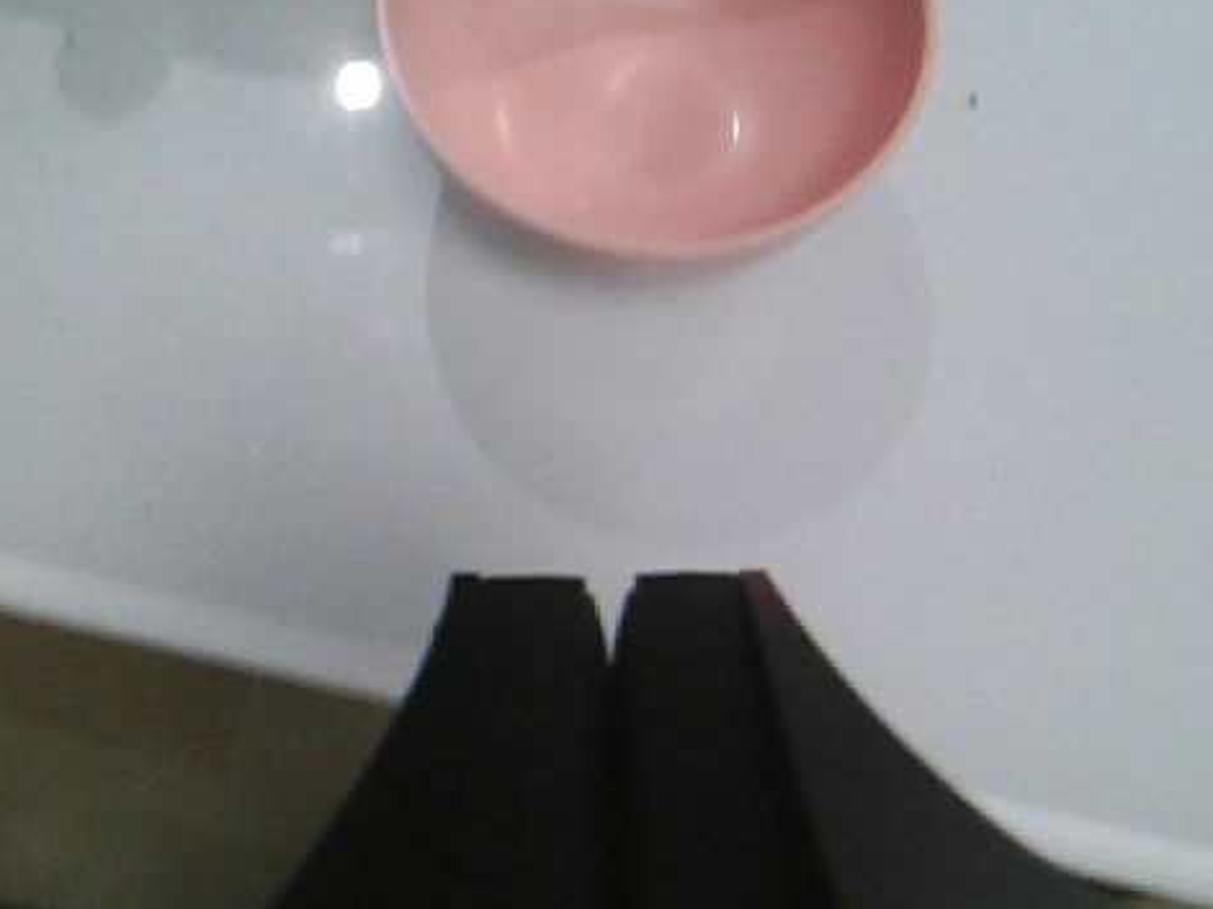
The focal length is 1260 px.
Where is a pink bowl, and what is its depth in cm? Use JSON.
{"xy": [655, 16], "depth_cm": 35.9}
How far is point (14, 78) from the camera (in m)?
0.352
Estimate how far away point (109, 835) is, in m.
1.000
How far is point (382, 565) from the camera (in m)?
0.310
